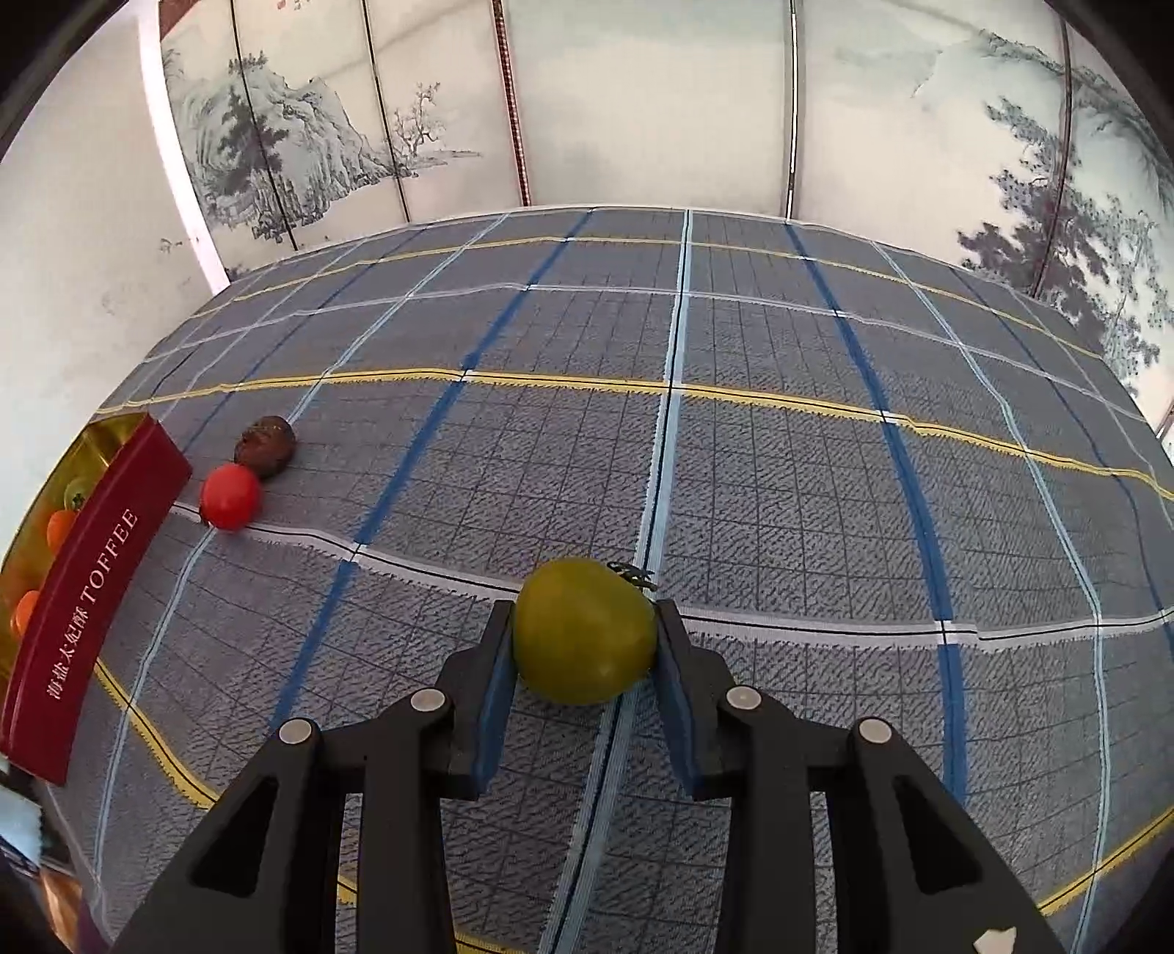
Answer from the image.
- the yellow-green fruit near (585,627) grip opening: 3.1 cm
